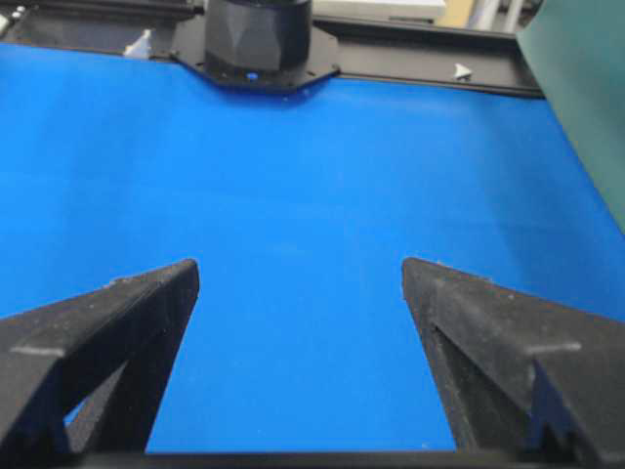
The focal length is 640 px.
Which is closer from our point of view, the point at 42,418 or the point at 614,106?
the point at 42,418

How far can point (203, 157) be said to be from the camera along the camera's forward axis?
62.1 cm

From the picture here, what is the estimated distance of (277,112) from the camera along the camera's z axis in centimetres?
69.9

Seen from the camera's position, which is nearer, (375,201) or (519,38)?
(375,201)

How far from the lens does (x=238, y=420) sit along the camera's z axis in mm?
412

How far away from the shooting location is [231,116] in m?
0.683

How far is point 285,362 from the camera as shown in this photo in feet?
1.480

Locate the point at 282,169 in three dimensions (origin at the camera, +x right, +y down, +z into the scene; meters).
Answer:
(-0.025, -0.072, 0.624)

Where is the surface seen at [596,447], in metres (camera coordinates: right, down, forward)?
(0.035, 0.025, 0.077)

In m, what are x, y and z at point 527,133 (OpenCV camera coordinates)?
(0.252, -0.125, 0.727)

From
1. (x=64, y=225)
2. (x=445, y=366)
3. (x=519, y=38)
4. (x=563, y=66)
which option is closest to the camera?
(x=445, y=366)

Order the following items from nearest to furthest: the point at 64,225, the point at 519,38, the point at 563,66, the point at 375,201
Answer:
the point at 64,225 → the point at 375,201 → the point at 563,66 → the point at 519,38

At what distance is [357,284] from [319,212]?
93 mm

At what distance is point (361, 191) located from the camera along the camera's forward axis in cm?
61.4

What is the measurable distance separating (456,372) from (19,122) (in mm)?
607

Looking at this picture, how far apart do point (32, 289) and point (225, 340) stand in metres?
0.148

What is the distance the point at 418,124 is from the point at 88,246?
38.7cm

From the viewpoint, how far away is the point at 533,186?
0.654 metres

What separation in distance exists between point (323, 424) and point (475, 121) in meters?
0.445

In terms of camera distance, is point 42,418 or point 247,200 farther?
point 247,200

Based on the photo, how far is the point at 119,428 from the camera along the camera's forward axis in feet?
0.387

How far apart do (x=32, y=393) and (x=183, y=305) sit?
6.6 cm

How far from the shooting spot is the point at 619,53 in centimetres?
66.6
